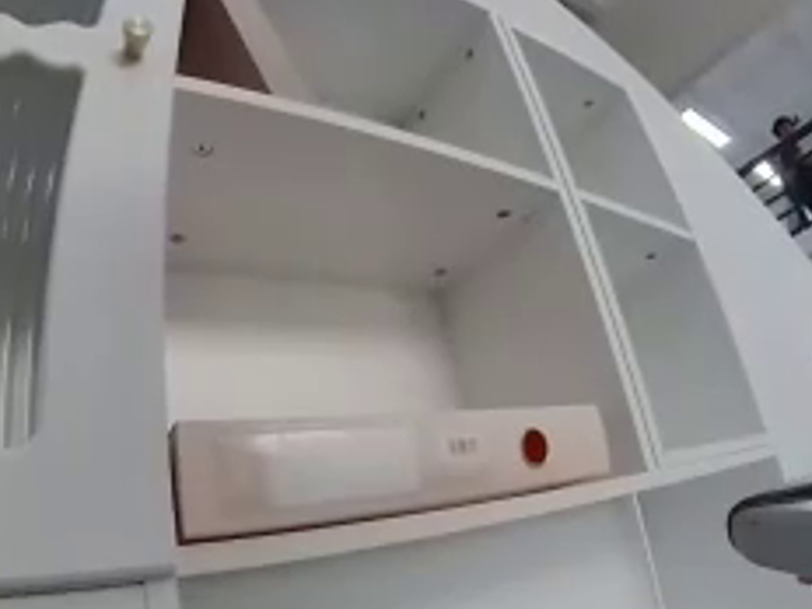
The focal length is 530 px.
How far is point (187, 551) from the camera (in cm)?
22.1
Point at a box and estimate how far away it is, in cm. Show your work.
Location: (372, 467)
Edges: (390, 419), (394, 517)
Apparent span = √((394 − 390)² + (517 − 419)²) = 98 px
True span ≈ 5.5 cm
Depth = focal length × true span ÷ apparent span = 530 × 5.5 ÷ 98 = 29.7 cm
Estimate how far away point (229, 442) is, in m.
0.244
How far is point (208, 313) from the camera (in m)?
0.498
